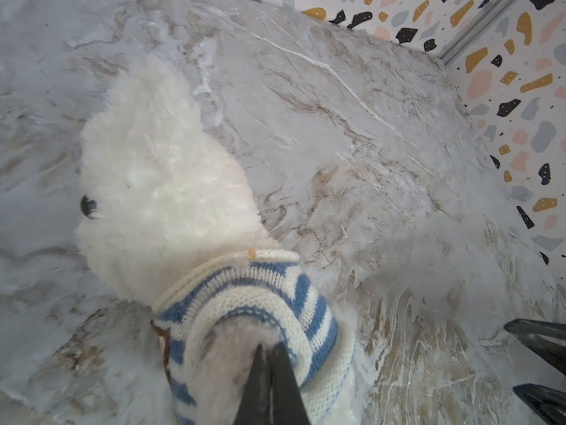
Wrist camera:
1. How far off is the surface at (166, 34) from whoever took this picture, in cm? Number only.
31.2
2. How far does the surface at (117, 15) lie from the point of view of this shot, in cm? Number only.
29.0
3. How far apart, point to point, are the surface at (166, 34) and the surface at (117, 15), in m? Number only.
0.055
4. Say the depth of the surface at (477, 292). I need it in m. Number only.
0.389
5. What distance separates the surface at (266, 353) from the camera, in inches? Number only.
3.2
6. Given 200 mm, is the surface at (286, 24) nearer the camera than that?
No
